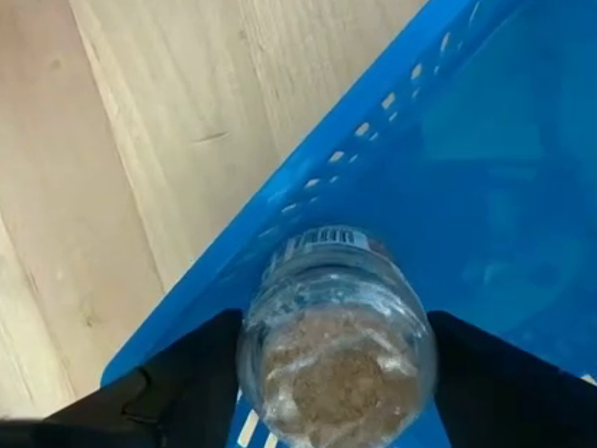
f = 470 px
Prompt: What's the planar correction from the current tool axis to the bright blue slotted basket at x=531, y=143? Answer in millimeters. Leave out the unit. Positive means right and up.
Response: 53, 40

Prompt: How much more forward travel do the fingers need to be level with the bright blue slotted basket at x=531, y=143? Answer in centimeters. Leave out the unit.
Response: 2.8

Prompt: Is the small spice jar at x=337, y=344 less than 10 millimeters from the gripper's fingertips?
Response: no

